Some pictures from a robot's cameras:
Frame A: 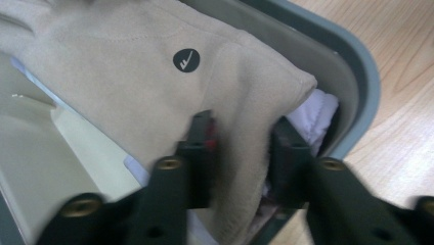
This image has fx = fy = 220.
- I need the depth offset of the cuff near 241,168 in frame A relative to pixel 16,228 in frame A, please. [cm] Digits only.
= -3.4
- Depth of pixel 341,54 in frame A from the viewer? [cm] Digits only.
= 10.3
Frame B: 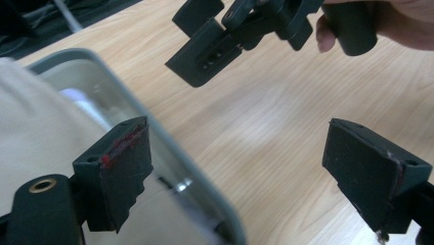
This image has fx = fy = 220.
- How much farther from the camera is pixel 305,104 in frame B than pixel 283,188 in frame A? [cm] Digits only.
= 19.7
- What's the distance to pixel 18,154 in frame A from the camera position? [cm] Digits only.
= 17.2
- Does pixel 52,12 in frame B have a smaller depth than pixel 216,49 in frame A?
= no
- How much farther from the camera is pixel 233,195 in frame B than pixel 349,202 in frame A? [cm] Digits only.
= 16.8
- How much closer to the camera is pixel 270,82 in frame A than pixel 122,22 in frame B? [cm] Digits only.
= 32.1
